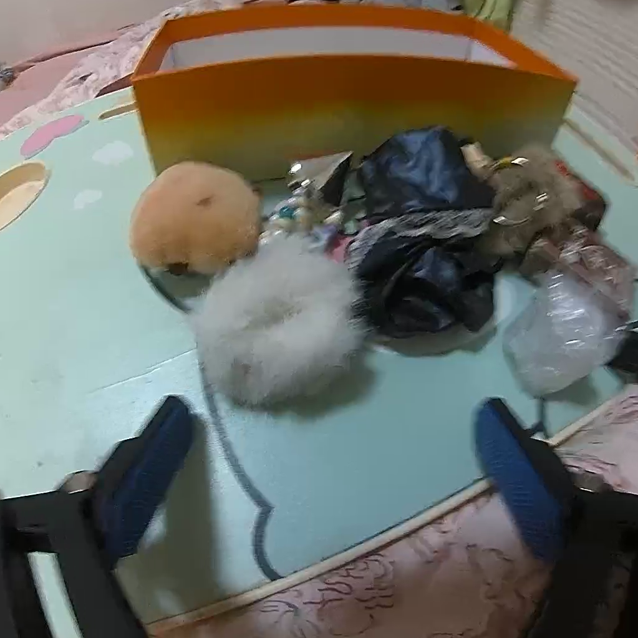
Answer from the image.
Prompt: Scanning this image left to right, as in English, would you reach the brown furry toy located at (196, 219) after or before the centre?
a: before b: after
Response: a

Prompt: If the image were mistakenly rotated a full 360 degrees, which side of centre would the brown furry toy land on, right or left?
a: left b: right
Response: a

